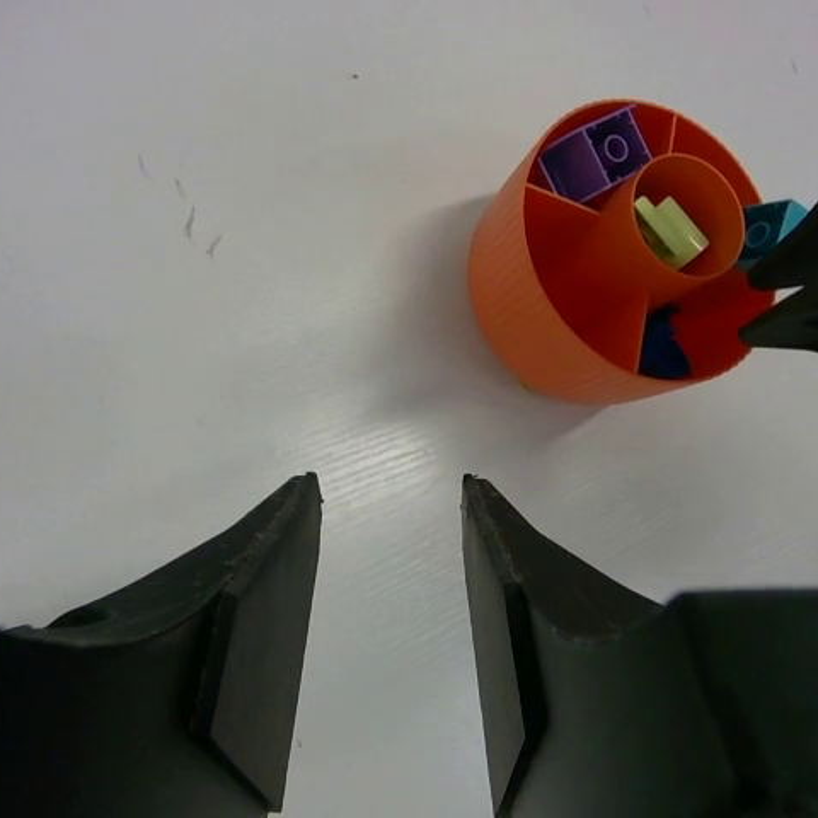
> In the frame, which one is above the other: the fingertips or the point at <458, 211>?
the point at <458, 211>
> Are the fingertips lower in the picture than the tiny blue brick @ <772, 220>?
yes
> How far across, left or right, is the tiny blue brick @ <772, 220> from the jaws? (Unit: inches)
right: 7.2
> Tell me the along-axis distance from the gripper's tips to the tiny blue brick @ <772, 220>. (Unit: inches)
7.7
